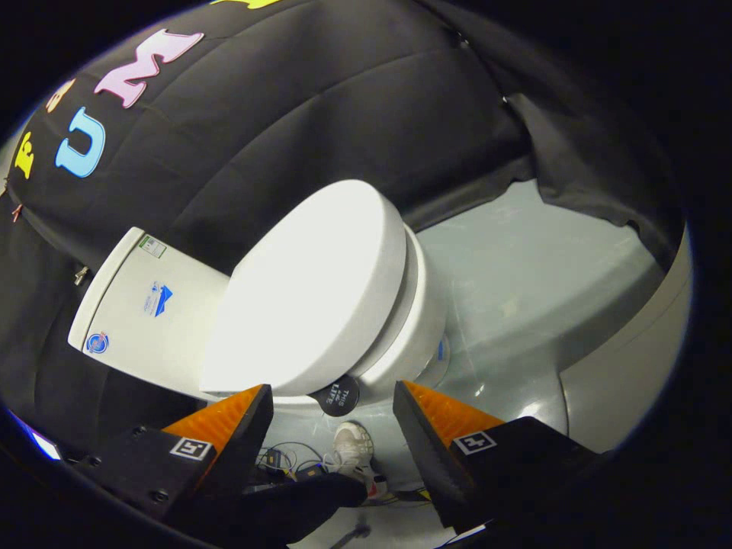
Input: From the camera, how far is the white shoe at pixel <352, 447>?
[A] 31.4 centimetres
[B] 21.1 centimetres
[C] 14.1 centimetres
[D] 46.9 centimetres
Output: D
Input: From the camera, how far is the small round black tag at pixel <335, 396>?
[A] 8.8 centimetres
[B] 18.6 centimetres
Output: B
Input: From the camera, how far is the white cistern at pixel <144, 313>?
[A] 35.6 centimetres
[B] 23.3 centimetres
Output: A
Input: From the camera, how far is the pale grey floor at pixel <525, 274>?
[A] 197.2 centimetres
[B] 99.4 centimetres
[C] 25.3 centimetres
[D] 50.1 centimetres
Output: D
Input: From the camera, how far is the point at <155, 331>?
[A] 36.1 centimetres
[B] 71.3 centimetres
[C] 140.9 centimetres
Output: A
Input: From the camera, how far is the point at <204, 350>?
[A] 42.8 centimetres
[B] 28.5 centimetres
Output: A
